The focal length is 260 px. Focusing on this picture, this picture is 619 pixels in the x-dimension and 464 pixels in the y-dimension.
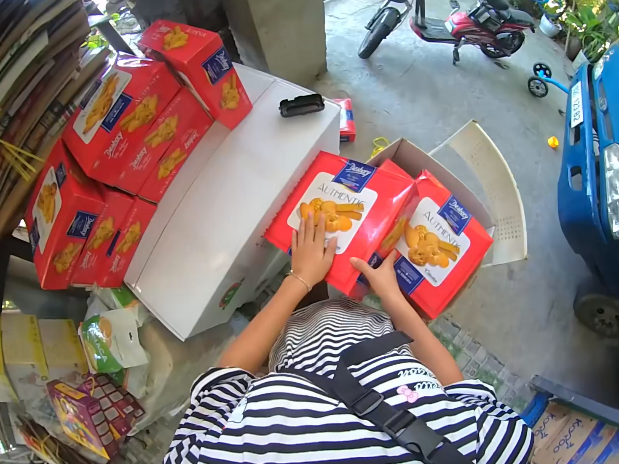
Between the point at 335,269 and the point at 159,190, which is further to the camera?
the point at 159,190

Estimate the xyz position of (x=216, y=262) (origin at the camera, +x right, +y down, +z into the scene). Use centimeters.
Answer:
(-21.8, 7.0, 57.6)

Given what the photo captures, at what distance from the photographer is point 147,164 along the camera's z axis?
50.8 cm

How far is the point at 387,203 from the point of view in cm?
50.3

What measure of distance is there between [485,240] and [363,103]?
1.301m

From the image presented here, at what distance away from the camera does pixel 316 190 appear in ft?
1.973

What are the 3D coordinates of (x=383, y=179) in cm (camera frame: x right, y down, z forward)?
(16.0, -11.4, 53.7)

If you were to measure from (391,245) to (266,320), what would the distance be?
29.2 centimetres

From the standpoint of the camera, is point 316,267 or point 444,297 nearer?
point 316,267

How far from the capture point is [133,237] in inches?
22.26

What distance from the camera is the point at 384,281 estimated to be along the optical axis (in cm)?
46.4

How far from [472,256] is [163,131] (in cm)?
80.2

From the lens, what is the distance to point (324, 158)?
0.651 meters

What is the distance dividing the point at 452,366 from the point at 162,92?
2.501 feet

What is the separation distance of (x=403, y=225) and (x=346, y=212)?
4.92 inches

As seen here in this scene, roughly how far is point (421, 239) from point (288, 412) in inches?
19.89

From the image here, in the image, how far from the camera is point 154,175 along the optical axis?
1.810 ft

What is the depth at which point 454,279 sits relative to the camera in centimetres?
55.5

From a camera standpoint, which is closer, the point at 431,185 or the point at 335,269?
the point at 335,269

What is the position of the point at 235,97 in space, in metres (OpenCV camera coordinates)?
(-0.174, -0.312, 0.526)

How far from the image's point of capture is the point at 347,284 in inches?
19.13
